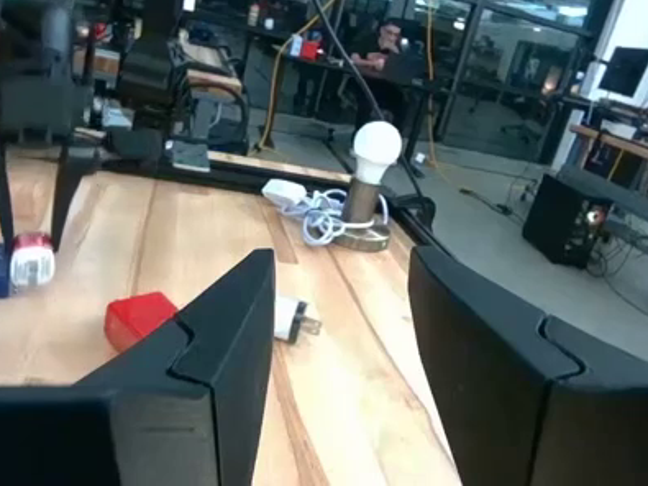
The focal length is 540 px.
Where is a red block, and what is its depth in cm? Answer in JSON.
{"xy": [136, 314], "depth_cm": 38.4}
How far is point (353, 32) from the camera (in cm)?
409.1
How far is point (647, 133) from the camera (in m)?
3.12
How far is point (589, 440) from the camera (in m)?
0.05
